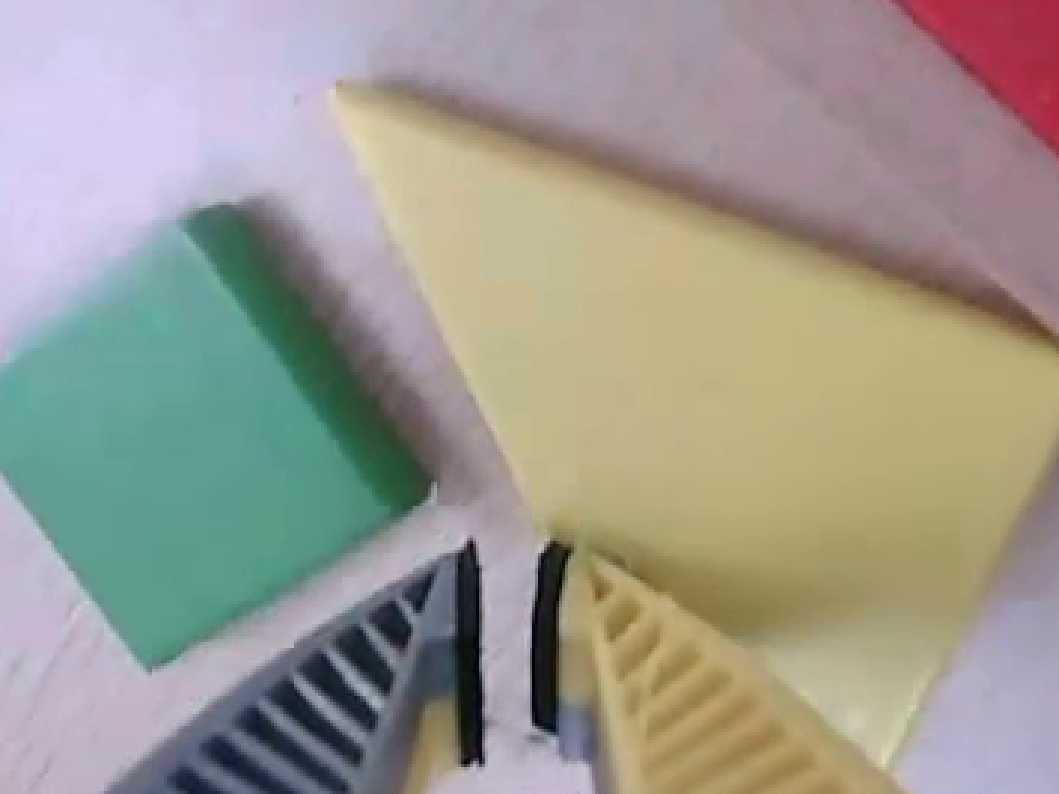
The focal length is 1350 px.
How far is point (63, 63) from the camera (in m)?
0.13
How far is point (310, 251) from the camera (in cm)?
12.9
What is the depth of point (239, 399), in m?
0.13
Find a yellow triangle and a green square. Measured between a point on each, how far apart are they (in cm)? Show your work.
Yellow triangle: at (730, 414), depth ≈ 12.2 cm
Green square: at (182, 426), depth ≈ 12.9 cm
Gap across the image ≈ 5.1 cm
Depth gap = 12.9 − 12.2 = 0.7 cm
Distance = √(gap across the image² + depth gap²) = √(5.1² + 0.7²) = 5.1 cm
